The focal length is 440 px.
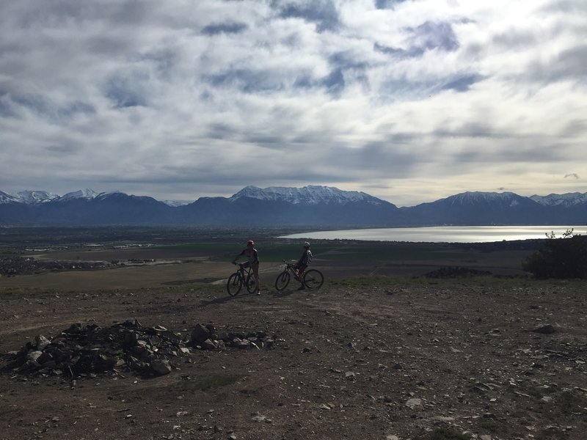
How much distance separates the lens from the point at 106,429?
705 cm

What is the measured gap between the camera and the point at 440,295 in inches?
782

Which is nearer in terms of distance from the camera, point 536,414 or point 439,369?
point 536,414

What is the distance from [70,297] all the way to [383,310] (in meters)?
14.5

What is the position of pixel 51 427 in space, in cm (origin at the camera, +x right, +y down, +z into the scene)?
(-388, 334, 711)

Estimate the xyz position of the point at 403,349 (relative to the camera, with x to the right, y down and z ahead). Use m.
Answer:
(2.80, 3.29, 11.23)

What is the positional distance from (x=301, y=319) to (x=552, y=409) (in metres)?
8.06

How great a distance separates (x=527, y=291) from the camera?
20609 millimetres

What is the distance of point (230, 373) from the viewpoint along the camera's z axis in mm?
9602

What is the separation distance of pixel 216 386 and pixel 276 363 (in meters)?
1.82

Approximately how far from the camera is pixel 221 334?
12031 millimetres

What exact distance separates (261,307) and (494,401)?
995cm

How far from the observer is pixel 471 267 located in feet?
258

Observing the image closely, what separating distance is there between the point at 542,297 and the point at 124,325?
16.5m

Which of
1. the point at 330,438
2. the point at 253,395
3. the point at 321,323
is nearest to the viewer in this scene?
the point at 330,438

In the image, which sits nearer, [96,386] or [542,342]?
[96,386]

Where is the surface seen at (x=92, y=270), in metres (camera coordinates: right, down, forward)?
(-36.02, 9.15, 79.38)

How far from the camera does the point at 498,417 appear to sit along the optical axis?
7297mm

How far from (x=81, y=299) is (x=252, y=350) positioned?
476 inches

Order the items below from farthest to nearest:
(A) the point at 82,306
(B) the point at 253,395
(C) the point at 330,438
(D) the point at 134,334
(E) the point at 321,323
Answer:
(A) the point at 82,306, (E) the point at 321,323, (D) the point at 134,334, (B) the point at 253,395, (C) the point at 330,438

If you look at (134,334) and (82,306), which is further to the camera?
(82,306)

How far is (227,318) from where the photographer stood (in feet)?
48.0

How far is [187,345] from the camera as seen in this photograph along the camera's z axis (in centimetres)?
1152
